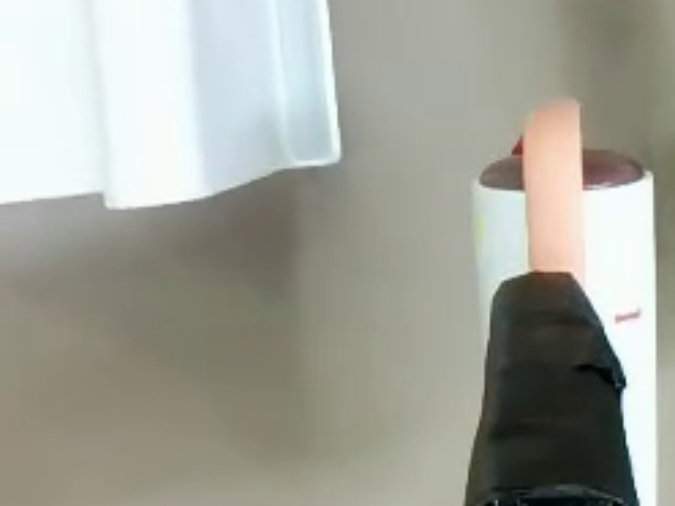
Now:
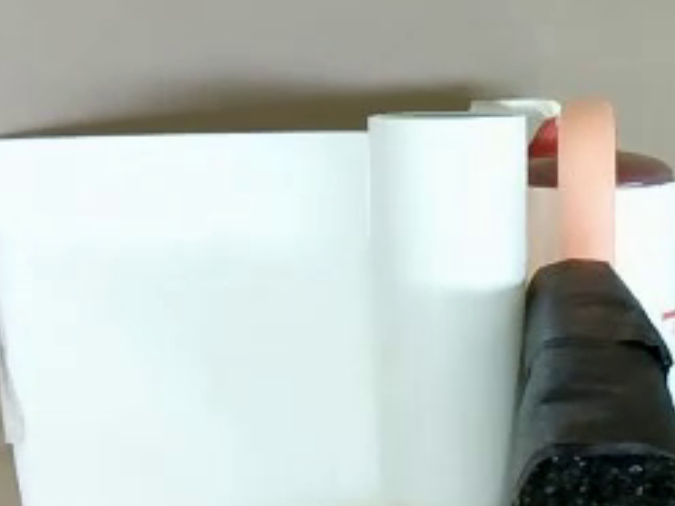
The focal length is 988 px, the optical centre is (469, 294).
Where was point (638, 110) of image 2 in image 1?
out of view
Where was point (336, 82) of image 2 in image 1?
out of view
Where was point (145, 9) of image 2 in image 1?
out of view
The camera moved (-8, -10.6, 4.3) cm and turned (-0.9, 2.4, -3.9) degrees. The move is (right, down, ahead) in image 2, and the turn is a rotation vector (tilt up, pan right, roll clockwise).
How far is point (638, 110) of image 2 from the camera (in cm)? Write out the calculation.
Match in image 1: out of view, so can't triangulate
Estimated depth ~ 29.6 cm
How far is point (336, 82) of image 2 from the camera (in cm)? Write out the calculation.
Match in image 1: out of view, so can't triangulate
Estimated depth ~ 23.3 cm
